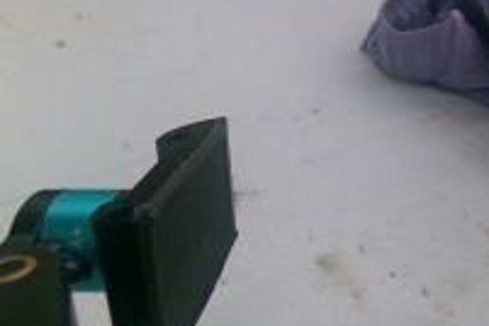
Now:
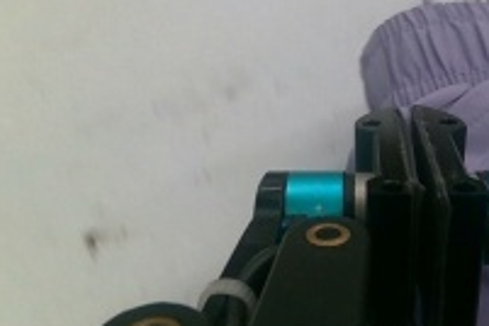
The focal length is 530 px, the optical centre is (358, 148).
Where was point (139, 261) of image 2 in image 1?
[270, 211]
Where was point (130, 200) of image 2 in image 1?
[255, 173]
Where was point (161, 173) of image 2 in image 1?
[274, 158]
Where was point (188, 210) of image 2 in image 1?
[299, 181]
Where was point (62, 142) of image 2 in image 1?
hidden
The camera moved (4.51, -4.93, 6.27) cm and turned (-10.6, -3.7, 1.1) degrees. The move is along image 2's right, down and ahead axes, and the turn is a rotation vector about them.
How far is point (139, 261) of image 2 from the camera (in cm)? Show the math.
In image 1: (270, 211)
Lens distortion: small
With the camera's turn undone = (270, 211) rotated by (10.6, 3.7, -1.1) degrees = (306, 114)
Parallax in x = 306 − 139 = 167 px
Pixels from centre = 306 − 358 = -52 px
Depth = (focal length × move right − pixels from centre × move ahead) / parallax = (530 × 4.51 − (-52) × 6.27) / 167 = (2390.3 − (-326.04)) / 167 = 2716.34 / 167 = 16.3 cm
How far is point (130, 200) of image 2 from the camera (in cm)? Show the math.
In image 1: (255, 173)
Lens distortion: small
With the camera's turn undone = (255, 173) rotated by (10.6, 3.7, -1.1) degrees = (289, 76)
Parallax in x = 289 − 130 = 159 px
Pixels from centre = 289 − 358 = -69 px
Depth = (focal length × move right − pixels from centre × move ahead) / parallax = (530 × 4.51 − (-69) × 6.27) / 159 = (2390.3 − (-432.63)) / 159 = 2822.93 / 159 = 17.8 cm
